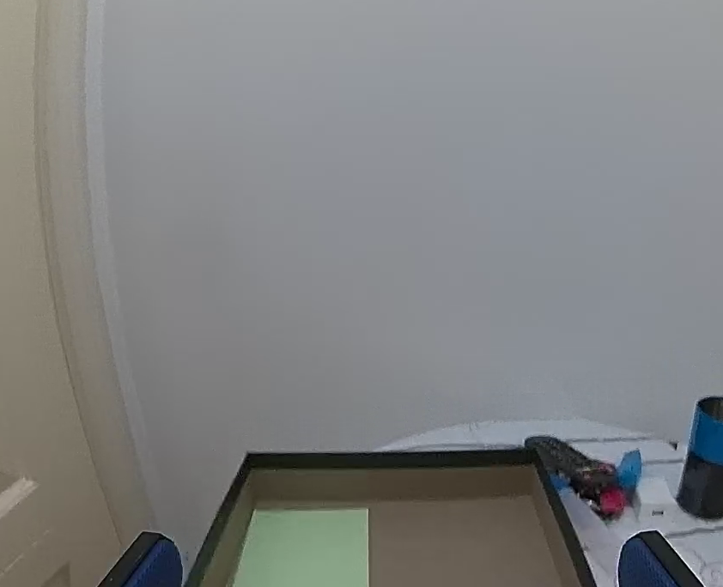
Prompt: What distance separates the spot at (239, 566) from the camera? Report lengths in centimeters. Digits only.
Response: 41.0

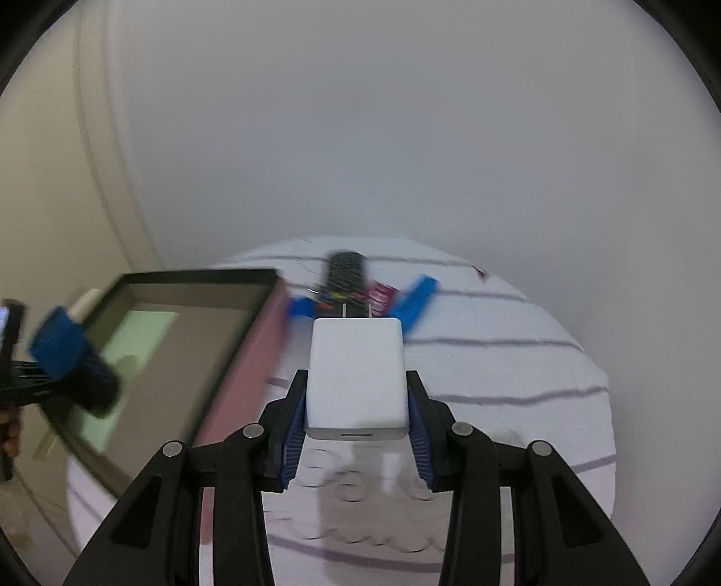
Prompt: What distance separates the spot at (350, 67) from the camera? Report lengths in centimeters. Digits only.
Response: 28.7

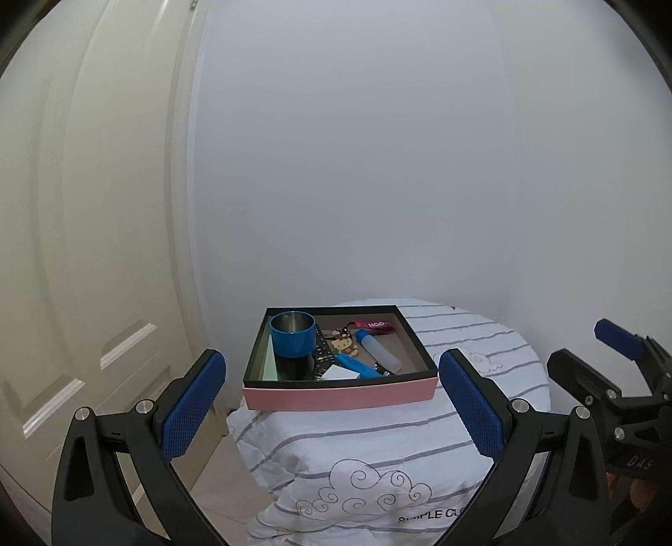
Prompt: What distance separates the spot at (412, 401) from the camera? Report lengths in centimeters. Digits only.
Response: 36.0

